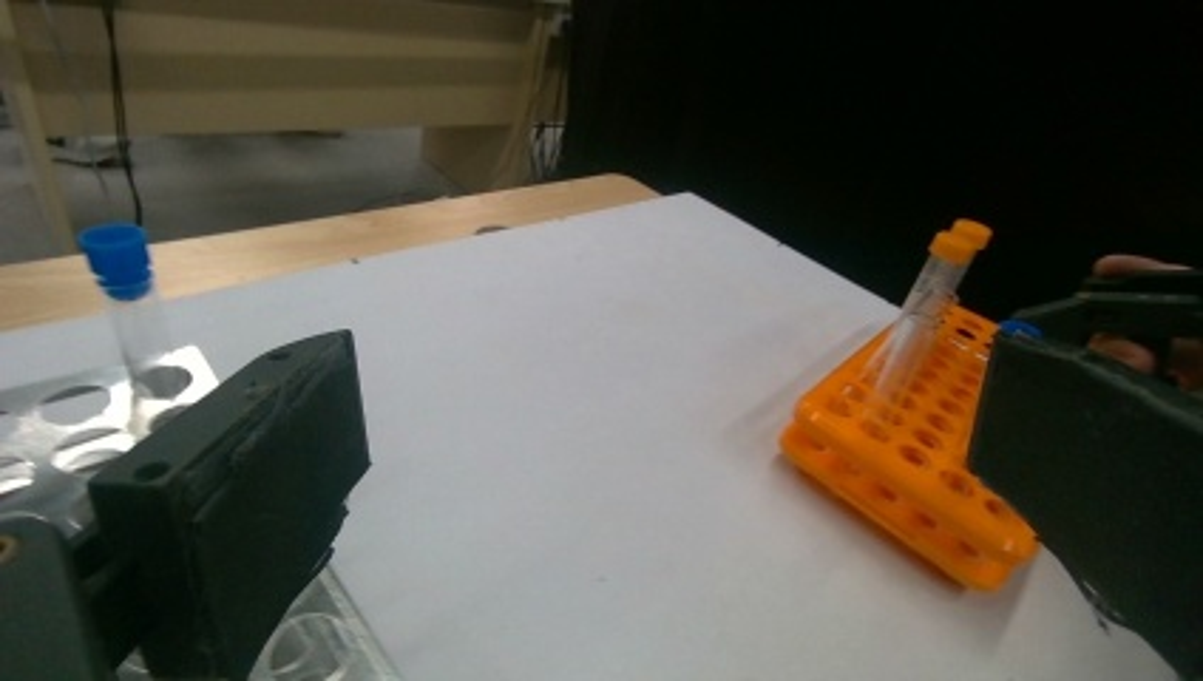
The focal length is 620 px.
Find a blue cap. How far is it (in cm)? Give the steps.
Location: (112, 242)
Edge pixels: (111, 226), (123, 299)
Apparent size = √((123 - 111)² + (299 - 226)²) = 74 px
Physical size ≈ 2.3 cm
Distance = focal length × physical size / apparent size = 620 × 2.3 / 74 = 19.3 cm
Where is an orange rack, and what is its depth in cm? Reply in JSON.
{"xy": [886, 461], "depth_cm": 30.7}
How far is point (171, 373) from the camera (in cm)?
21.5
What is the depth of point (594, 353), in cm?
41.0
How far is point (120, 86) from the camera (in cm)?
120.8
